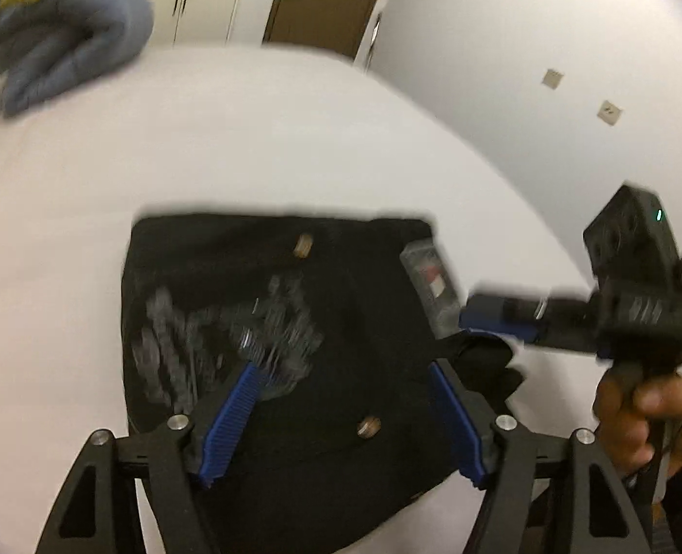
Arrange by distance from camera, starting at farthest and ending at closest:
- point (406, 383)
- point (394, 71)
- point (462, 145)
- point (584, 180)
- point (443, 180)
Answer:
1. point (394, 71)
2. point (584, 180)
3. point (462, 145)
4. point (443, 180)
5. point (406, 383)

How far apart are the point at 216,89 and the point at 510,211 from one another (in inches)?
25.82

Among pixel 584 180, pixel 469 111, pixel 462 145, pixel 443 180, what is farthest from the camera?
pixel 469 111

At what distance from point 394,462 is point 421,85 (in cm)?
286.6

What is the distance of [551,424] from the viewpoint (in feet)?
0.694

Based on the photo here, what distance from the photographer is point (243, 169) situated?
34.0 centimetres

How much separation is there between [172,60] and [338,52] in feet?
9.433

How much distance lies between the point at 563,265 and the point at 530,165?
1.443 meters

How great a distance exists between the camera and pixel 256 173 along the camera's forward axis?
34.0 centimetres

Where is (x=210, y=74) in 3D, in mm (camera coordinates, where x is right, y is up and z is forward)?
(-354, 549, 623)

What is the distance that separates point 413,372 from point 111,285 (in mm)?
252

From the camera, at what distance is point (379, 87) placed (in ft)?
3.036

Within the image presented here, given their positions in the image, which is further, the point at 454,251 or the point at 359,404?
the point at 454,251

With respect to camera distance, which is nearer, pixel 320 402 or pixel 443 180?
pixel 320 402

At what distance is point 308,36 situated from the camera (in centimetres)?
253.4

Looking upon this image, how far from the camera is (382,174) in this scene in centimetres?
41.6

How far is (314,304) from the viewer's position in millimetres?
199

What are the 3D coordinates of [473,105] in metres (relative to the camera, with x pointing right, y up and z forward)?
(0.957, 1.257, 1.773)

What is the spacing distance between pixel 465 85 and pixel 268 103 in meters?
2.000

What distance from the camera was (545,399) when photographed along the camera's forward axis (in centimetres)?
22.9

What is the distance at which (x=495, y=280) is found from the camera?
0.324 metres

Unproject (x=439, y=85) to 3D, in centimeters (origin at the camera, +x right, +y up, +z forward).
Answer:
(81.6, 161.0, 204.5)

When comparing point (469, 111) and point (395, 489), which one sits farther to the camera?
point (469, 111)
